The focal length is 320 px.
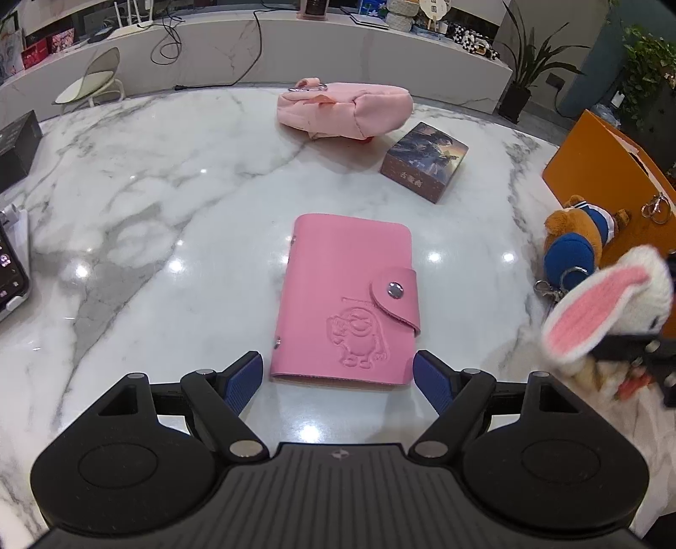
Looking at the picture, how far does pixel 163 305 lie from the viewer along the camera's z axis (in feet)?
0.555

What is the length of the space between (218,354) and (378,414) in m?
0.093

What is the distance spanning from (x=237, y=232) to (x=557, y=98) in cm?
242.3

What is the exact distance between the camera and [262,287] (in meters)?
0.188

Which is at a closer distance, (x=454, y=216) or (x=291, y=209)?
(x=291, y=209)

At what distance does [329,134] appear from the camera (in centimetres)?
24.0

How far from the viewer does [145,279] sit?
0.175 m

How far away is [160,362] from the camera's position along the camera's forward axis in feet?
0.497

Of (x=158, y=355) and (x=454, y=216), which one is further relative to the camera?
(x=454, y=216)

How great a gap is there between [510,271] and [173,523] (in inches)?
10.45

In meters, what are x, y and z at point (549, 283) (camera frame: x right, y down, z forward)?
(0.178, 0.001, 0.227)

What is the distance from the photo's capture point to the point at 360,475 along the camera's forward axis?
0.173 feet

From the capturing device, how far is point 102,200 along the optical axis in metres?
0.200

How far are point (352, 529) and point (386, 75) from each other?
1.514 metres

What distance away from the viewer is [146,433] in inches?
2.22

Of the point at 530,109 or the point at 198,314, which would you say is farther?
the point at 530,109

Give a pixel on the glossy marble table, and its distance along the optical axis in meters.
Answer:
(148,203), 0.206 meters

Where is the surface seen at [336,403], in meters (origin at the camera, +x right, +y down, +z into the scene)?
(-0.002, 0.064, 0.160)
